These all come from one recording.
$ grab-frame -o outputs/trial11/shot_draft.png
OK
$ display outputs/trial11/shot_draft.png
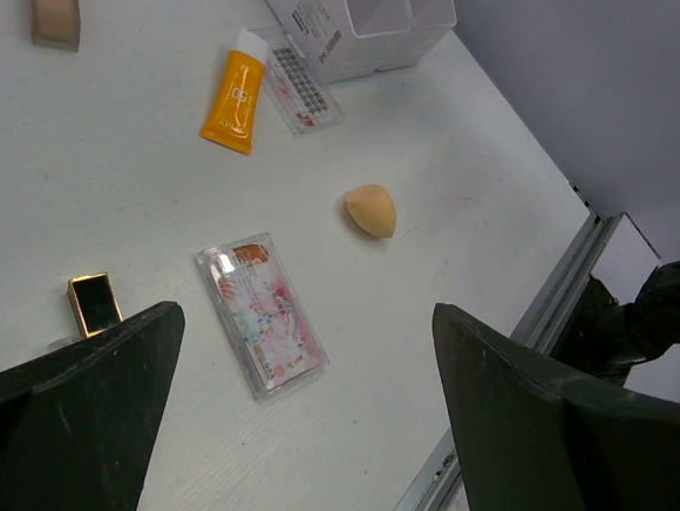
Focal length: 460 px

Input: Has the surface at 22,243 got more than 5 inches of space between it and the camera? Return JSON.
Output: {"result": true}
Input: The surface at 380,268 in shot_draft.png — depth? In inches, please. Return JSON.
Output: {"result_in": 17.3}
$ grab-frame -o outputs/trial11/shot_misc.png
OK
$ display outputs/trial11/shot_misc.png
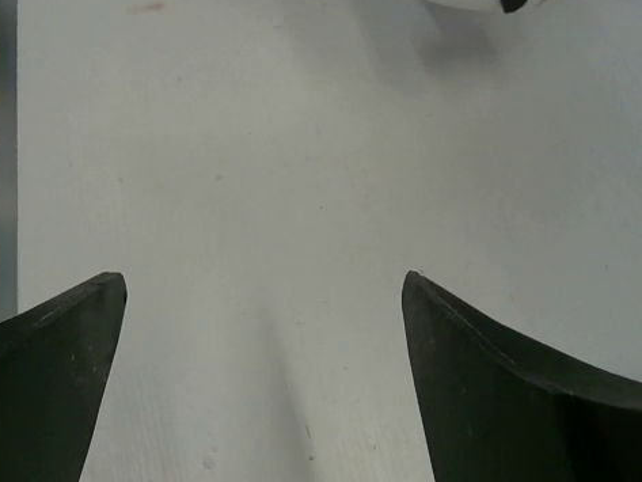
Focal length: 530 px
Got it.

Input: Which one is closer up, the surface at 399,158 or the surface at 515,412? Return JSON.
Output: {"result": "surface at 515,412"}
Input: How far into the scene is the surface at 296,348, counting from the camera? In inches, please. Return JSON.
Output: {"result_in": 12.4}
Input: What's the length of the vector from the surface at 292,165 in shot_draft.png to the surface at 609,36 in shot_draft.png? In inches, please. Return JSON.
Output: {"result_in": 20.2}
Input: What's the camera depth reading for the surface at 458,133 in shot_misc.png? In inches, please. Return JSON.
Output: {"result_in": 15.2}
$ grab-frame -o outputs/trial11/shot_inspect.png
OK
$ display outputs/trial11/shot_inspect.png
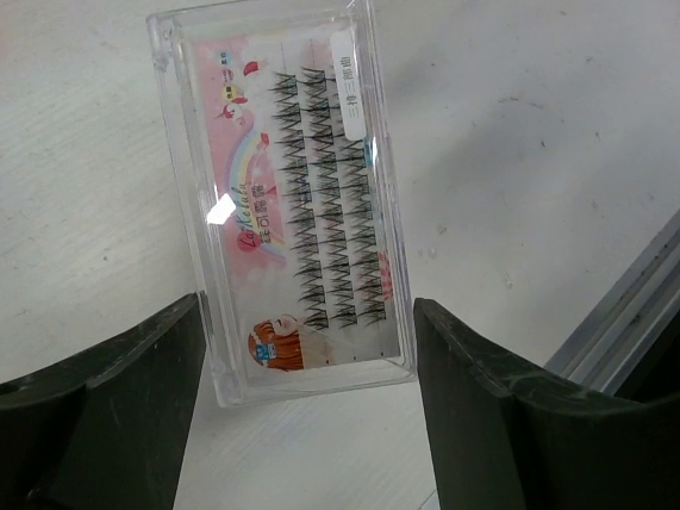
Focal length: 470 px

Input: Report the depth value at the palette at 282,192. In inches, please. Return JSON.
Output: {"result_in": 5.7}
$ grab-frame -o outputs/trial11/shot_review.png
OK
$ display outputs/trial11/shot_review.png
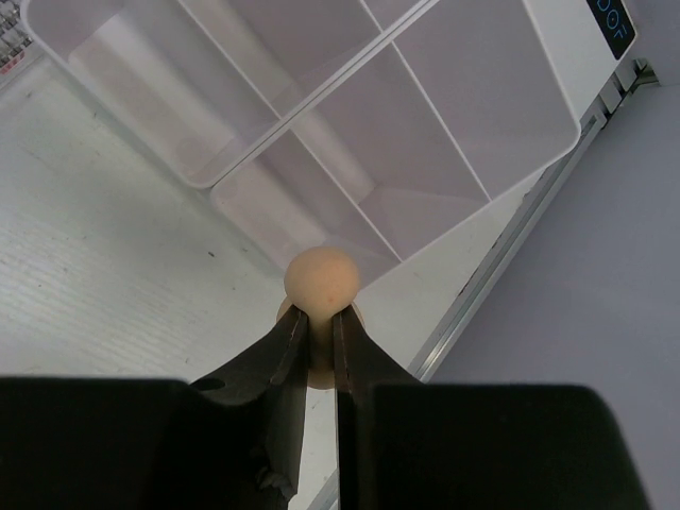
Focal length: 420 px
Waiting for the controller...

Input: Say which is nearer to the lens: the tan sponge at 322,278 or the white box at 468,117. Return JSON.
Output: {"result": "tan sponge"}
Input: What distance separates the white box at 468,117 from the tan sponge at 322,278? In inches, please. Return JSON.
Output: {"result_in": 6.5}
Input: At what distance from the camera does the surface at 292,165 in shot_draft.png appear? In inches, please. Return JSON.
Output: {"result_in": 16.9}
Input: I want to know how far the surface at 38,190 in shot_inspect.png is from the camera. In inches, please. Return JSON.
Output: {"result_in": 7.8}
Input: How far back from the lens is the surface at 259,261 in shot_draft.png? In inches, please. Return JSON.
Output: {"result_in": 14.1}
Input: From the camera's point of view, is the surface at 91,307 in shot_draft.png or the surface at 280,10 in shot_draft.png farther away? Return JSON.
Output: {"result": "surface at 280,10 in shot_draft.png"}
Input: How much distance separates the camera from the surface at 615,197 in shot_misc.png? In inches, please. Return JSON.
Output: {"result_in": 14.8}
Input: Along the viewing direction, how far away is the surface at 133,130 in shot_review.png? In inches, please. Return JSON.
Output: {"result_in": 9.3}
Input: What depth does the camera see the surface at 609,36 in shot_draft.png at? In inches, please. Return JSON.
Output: {"result_in": 25.3}
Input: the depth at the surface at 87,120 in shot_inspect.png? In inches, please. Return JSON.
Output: {"result_in": 8.2}
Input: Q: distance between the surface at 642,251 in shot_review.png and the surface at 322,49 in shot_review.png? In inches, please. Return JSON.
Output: {"result_in": 11.9}
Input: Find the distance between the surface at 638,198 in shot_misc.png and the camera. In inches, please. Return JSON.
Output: {"result_in": 14.8}
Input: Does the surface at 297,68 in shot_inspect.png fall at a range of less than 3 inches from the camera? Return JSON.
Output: {"result": false}
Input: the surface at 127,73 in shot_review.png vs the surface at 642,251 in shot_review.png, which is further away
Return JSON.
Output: {"result": "surface at 642,251 in shot_review.png"}
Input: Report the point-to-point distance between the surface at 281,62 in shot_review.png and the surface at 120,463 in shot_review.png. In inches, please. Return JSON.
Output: {"result_in": 10.6}
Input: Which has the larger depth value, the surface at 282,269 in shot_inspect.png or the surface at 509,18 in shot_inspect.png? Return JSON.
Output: {"result": "surface at 509,18 in shot_inspect.png"}
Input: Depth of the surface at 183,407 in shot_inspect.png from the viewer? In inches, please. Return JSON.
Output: {"result_in": 4.8}
